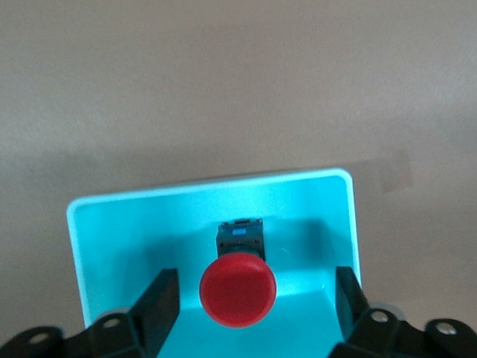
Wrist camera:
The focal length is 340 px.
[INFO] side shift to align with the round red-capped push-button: Left 1.0 centimeters
